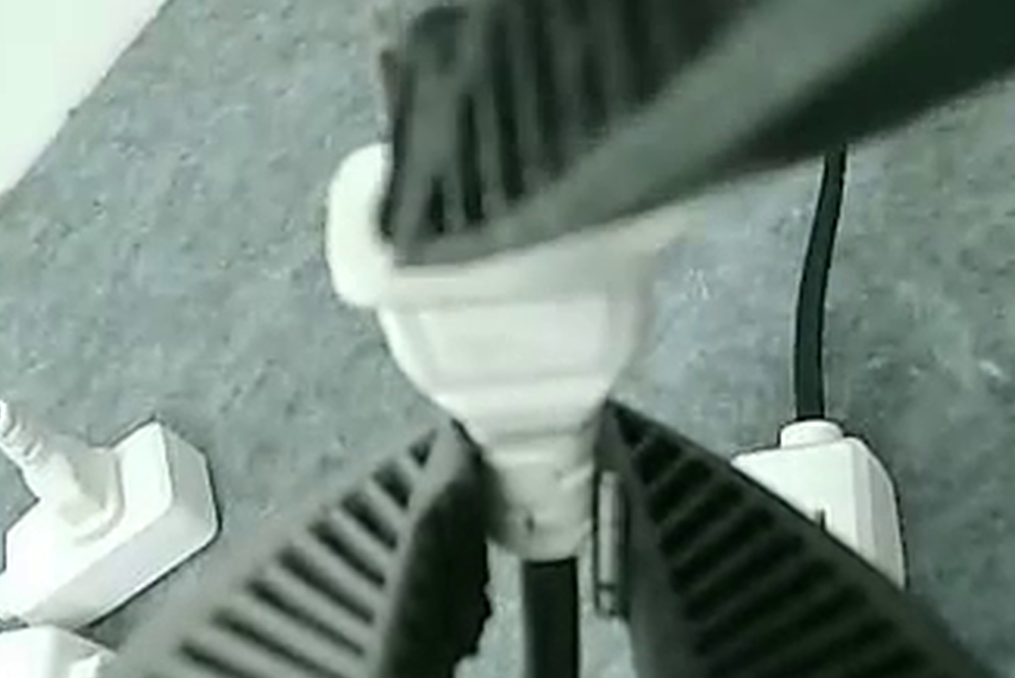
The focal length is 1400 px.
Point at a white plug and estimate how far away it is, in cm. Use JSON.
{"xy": [126, 513], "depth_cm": 33.0}
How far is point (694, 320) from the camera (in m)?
0.302
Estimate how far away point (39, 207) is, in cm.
47.1
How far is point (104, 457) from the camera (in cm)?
33.7
